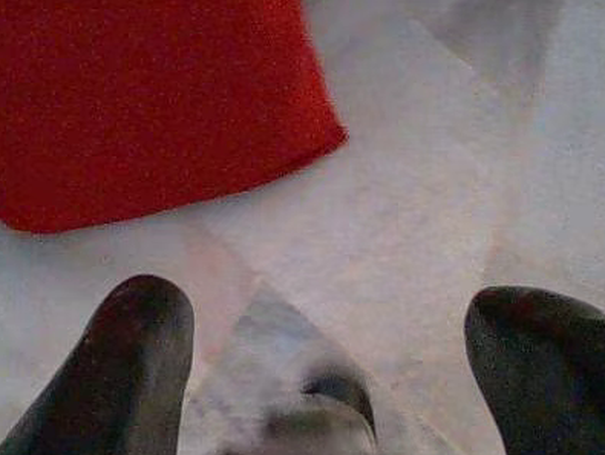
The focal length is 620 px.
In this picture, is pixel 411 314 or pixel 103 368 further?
pixel 411 314

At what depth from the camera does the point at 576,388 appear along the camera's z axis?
7.3 cm

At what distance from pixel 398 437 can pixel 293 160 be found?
0.298 metres

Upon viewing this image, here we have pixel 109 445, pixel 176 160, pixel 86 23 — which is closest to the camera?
pixel 109 445

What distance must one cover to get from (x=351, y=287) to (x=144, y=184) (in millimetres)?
234

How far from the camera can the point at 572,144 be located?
642 millimetres

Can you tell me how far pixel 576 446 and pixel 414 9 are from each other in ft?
2.142

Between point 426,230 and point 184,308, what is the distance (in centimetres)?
55.7

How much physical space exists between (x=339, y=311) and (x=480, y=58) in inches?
11.60

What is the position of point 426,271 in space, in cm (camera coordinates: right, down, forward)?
(12.3, 4.5, 63.3)

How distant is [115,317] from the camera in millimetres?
81

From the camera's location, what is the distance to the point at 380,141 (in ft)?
2.146

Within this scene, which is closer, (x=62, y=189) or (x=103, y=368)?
(x=103, y=368)

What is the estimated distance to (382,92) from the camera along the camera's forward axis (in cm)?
66.1

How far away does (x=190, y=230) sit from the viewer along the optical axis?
2.164ft

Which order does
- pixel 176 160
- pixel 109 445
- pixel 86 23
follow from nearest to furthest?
pixel 109 445 < pixel 86 23 < pixel 176 160

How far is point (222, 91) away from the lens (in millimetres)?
535

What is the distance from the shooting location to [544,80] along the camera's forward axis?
65.1 cm

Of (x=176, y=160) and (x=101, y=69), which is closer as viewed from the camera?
(x=101, y=69)

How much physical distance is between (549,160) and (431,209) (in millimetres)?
124

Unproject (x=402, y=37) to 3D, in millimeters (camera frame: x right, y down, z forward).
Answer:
(102, -196, 667)

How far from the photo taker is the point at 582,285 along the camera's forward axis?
62.5cm

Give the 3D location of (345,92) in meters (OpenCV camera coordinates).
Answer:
(0.043, -0.140, 0.663)
